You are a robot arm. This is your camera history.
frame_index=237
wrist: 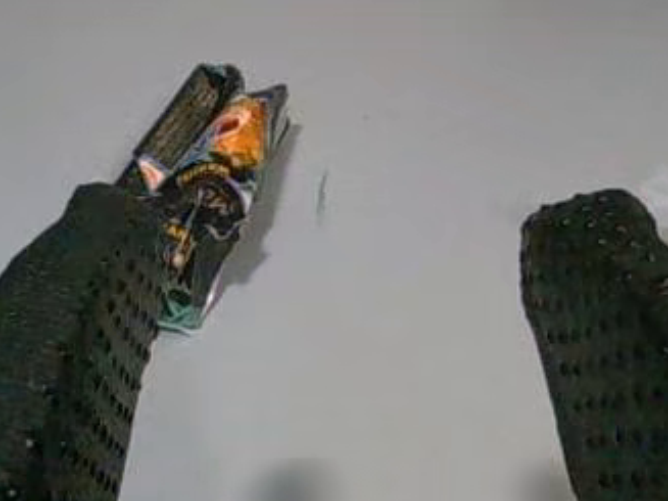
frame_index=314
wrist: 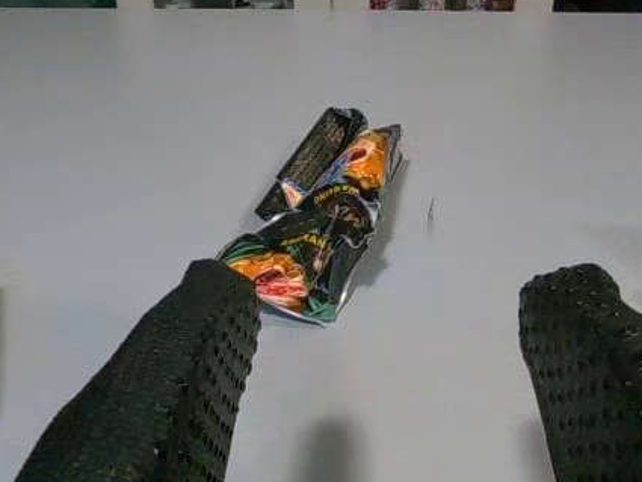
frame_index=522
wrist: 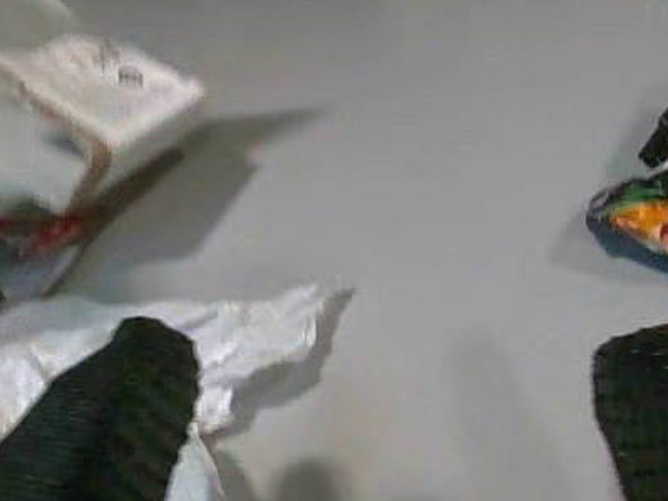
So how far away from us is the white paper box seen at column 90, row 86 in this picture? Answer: about 0.212 m
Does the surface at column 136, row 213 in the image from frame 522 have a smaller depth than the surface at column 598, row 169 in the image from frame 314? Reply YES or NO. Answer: YES
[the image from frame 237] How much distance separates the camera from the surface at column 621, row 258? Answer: about 0.083 m
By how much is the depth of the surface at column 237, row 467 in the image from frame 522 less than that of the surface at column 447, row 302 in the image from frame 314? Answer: 0.062 m
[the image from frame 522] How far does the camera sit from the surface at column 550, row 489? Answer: about 0.120 m
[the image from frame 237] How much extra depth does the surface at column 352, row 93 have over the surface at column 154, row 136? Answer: about 0.073 m
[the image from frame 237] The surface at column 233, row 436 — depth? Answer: about 0.187 m
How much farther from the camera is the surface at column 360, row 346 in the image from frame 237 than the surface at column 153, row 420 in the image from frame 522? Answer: 0.133 m
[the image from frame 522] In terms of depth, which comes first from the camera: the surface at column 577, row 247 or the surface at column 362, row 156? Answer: the surface at column 577, row 247
